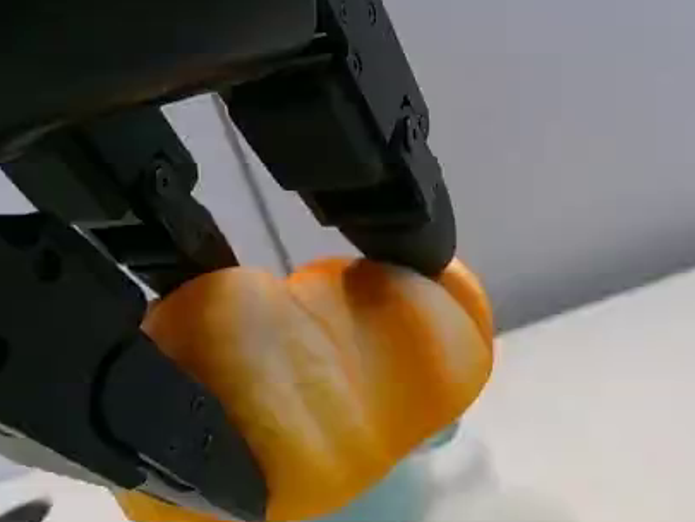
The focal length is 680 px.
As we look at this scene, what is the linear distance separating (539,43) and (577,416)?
237 millimetres

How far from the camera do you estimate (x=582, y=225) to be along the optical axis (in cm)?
47.7

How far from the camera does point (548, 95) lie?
1.466 ft

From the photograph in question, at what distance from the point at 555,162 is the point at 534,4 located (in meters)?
0.106

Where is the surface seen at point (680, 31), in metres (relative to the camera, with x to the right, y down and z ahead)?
(0.213, -0.148, 0.430)

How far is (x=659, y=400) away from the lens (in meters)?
0.333

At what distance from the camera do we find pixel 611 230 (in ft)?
1.571

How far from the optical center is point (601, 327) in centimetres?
42.9

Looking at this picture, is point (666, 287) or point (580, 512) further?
point (666, 287)

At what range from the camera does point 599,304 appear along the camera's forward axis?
1.518 feet

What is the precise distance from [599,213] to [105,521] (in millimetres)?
386

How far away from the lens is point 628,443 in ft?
1.023

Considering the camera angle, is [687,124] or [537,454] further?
[687,124]

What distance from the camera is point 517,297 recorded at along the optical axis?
0.494 m

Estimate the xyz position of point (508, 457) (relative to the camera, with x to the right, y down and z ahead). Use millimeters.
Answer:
(78, 95, 336)

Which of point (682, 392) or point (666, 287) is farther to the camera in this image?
point (666, 287)

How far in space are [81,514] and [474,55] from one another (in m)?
0.400

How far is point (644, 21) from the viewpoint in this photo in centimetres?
42.9

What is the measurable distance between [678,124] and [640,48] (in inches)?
2.30

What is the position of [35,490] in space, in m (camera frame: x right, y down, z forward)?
(-0.241, 0.177, 0.521)

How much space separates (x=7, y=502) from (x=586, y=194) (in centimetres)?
48.8
